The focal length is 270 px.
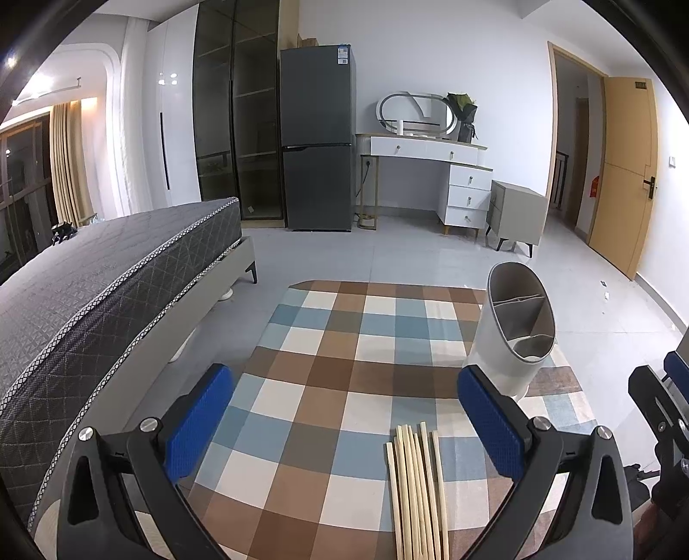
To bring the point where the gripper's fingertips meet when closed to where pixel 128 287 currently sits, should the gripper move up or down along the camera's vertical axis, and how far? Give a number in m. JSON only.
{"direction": "up", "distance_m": 0.050}

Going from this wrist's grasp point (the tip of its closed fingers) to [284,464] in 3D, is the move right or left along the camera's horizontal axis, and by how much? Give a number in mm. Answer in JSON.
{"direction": "left", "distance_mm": 69}

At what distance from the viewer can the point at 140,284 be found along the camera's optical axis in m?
0.562

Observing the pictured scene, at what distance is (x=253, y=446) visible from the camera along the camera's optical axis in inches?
10.97

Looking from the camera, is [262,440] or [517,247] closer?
[262,440]

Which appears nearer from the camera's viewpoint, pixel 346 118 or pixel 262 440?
pixel 262 440

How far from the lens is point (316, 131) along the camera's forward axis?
1512mm

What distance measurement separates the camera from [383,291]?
1.907 ft

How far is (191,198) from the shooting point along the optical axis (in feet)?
6.456

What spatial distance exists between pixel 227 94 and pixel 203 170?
0.679 meters

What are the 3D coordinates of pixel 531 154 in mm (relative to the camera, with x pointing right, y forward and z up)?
(1691, 1700, 1256)

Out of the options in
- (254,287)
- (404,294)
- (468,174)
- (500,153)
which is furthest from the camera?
(500,153)

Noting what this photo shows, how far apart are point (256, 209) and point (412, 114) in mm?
1499

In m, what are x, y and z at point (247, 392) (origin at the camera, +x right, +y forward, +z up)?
(-0.139, 0.351, -0.143)

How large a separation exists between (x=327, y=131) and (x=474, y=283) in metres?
1.307

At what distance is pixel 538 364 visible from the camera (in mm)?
254

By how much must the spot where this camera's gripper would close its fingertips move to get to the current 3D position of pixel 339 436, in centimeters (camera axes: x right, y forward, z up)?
(-0.5, 16.6, -14.2)

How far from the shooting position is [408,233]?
1.913 meters

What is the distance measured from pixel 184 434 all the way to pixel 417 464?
282 mm

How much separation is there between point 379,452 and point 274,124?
1.995 meters

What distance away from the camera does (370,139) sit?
5.113ft

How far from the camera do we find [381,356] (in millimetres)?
416

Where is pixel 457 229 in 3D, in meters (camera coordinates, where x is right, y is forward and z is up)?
(0.920, 1.979, 0.524)

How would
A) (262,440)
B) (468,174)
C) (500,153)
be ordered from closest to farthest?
(262,440), (468,174), (500,153)

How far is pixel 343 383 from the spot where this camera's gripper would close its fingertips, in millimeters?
257

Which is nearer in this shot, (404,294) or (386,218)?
(404,294)

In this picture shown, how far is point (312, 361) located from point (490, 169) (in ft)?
6.169
